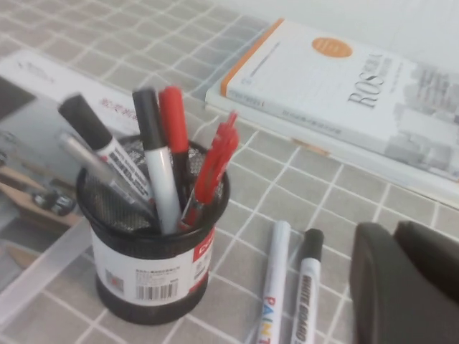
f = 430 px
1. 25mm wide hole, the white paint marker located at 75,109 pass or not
yep
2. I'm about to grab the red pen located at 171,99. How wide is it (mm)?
13mm
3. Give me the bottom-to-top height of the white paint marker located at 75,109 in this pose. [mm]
140mm
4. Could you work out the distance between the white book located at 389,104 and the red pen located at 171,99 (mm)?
287mm
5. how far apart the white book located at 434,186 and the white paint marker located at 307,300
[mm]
195mm
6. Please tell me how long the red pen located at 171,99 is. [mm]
78mm
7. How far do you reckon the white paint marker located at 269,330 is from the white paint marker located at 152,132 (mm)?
158mm
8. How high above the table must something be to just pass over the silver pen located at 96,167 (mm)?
124mm
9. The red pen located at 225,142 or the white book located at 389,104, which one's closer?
the red pen
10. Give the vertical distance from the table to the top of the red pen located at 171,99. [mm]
134mm
